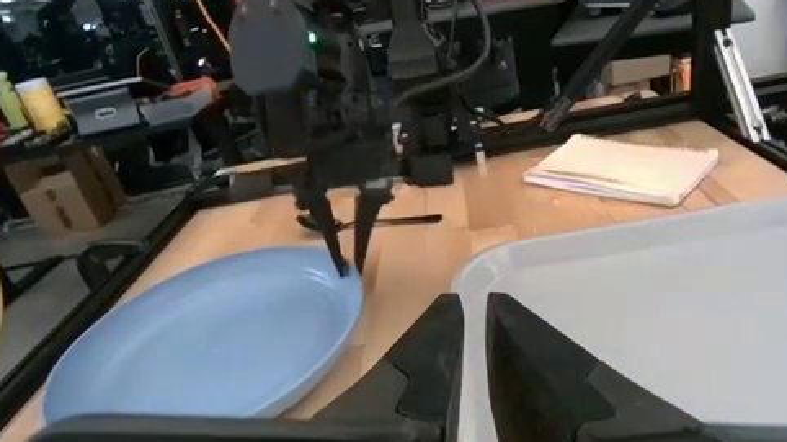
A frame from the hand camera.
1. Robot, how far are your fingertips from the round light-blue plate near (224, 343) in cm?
42.4 cm
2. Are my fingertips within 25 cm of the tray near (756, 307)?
no
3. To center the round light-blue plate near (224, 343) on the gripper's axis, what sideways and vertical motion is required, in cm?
left: 19.1 cm, down: 20.9 cm
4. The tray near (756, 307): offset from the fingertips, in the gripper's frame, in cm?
right: 23.8 cm, down: 13.6 cm, forward: 25.1 cm
